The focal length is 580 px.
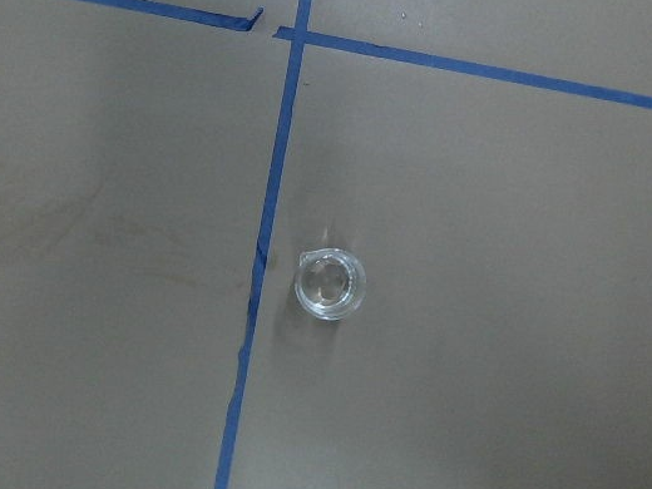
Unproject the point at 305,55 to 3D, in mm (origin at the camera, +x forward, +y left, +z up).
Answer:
(464, 17, 152)

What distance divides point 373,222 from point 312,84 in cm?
12.1

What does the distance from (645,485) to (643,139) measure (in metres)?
0.289

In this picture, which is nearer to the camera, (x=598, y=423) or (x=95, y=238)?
(x=95, y=238)

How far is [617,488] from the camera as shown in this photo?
48.1 cm

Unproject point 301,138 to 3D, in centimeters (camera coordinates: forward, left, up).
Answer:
(46.3, 2.0, 8.5)

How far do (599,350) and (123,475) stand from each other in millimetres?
394

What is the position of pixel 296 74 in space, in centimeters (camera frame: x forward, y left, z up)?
(46.3, 2.4, 13.7)

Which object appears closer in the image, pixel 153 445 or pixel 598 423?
pixel 153 445

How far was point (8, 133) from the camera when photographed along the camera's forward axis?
1.455 feet

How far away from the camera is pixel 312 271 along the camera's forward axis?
0.460 metres

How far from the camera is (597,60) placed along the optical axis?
0.486 meters

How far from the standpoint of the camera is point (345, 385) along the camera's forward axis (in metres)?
0.463

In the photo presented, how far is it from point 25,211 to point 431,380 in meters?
0.344

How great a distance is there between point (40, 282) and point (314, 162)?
9.05 inches

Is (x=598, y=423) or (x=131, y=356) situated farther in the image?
(x=598, y=423)

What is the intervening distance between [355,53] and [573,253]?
0.802 ft

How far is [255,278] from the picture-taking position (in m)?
0.458

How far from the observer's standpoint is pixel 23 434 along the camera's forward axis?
0.441 meters

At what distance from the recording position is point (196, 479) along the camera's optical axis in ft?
1.482

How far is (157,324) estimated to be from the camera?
45.1cm
